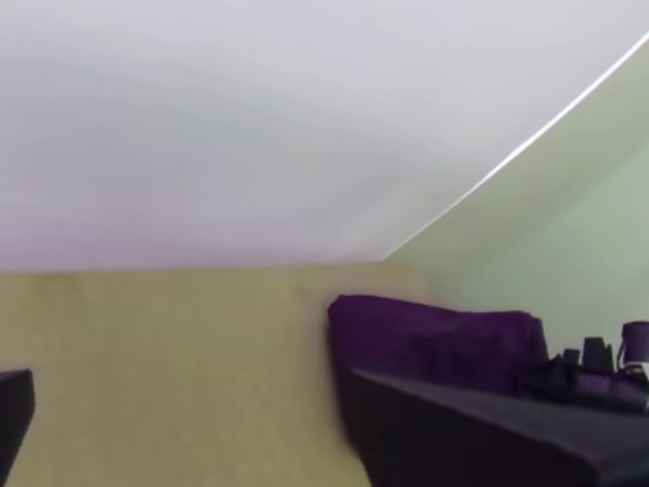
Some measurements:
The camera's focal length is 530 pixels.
depth to pixel column 94, row 222 (cm)	57.6
farther target (pixel column 467, row 469, pixel column 556, row 228)	pixel column 556, row 228
viewer distance to pixel column 279, row 480 (cm)	45.4
3D distance between pixel column 518, row 42 and pixel column 279, row 480 (cm)	65.4
pixel column 518, row 42 camera depth (cm)	70.5
pixel column 294, row 307 camera depth (cm)	61.1
pixel column 117, row 89 z distance from camera (cm)	43.1
